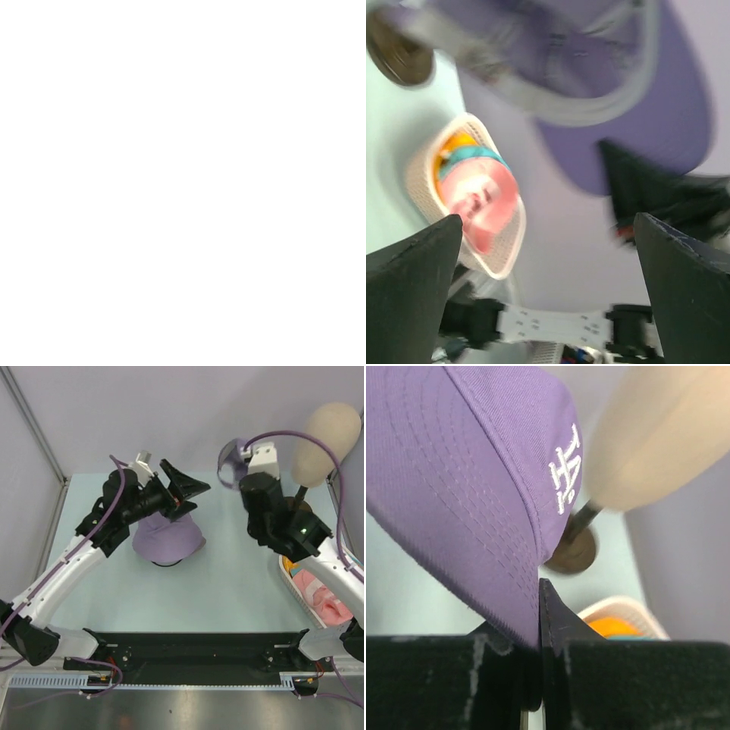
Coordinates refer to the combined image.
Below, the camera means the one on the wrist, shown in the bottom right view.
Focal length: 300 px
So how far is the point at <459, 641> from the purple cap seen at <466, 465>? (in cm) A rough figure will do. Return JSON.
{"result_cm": 6}
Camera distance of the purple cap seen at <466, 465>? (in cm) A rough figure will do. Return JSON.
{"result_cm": 8}
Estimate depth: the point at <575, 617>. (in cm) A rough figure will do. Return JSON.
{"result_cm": 10}
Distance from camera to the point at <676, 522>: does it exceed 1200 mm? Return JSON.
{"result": false}
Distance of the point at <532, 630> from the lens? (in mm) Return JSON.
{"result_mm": 82}
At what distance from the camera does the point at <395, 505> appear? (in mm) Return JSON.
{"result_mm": 59}
